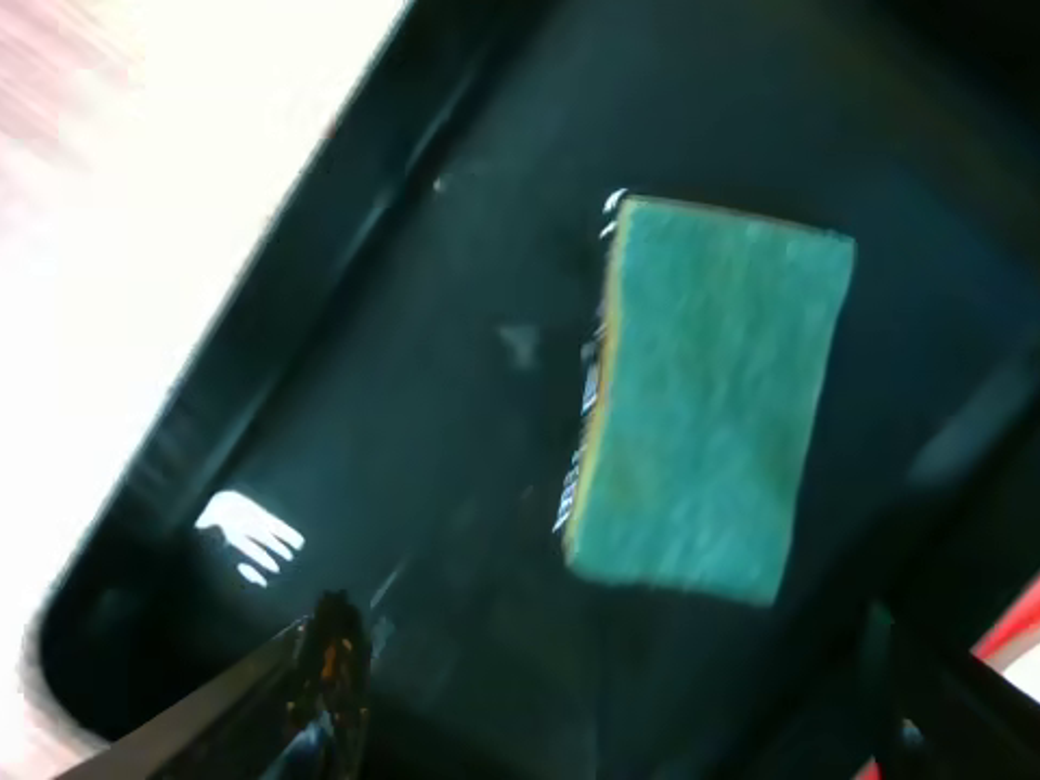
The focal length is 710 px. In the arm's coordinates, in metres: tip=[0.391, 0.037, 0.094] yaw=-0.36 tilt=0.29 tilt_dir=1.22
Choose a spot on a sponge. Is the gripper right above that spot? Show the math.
Sponge: pixel (711, 401)
Going straight down, the gripper lands at: (609, 483)
Gap right in the image ≈ 0.023 m
Gap up in the image ≈ 0.021 m
Image right, in the arm's axes = (cos(yaw), sin(yaw)) = (cos(-0.36), sin(-0.36)) = (0.936, -0.352)
Image up, in the arm's axes = (-sin(yaw), cos(yaw)) = (0.352, 0.936)
Move = gap right · image right + gap up · image up = 0.023 · (0.936, -0.352) + 0.021 · (0.352, 0.936) = (0.029, 0.012) m
New position = tip + move = (0.391, 0.037) + (0.029, 0.012) = (0.420, 0.049) m
Length of the move = √(0.029² + 0.012²) = 0.031 m
Lined up (within 0.02 m)? 0.031 ≥ 0.02, so no
